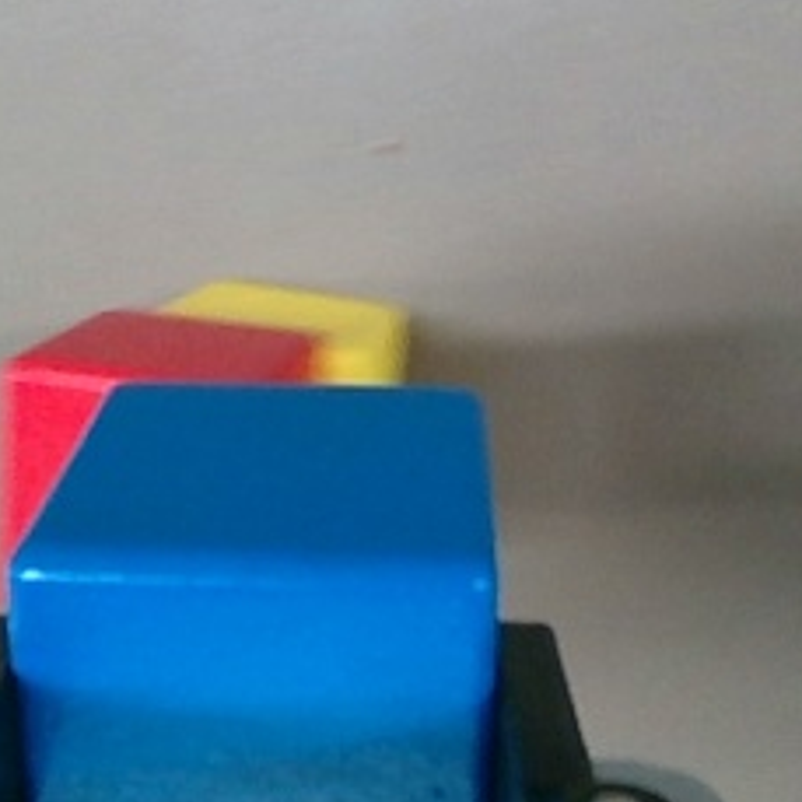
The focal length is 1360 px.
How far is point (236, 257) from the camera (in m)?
0.338
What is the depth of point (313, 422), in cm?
17.1
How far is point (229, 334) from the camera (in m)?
0.275
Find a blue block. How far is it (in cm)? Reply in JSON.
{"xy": [253, 709], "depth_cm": 14.0}
